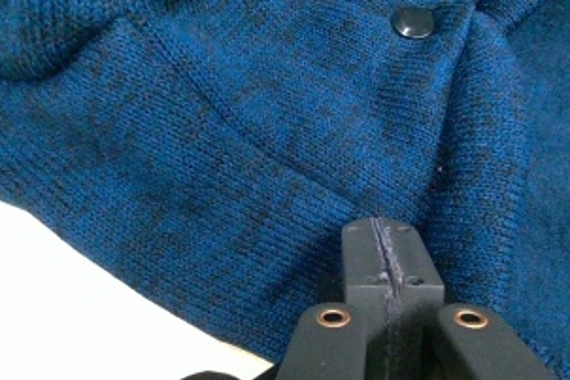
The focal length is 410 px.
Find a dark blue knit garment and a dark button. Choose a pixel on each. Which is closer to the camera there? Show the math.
Dark blue knit garment: pixel (202, 127), depth ~ 10.1 cm
Dark button: pixel (414, 19), depth ~ 13.2 cm
Compare the depths: 10.1 < 13.2
Closer: dark blue knit garment
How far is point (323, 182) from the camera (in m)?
0.10
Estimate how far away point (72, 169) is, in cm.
9.8
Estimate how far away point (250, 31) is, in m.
0.12
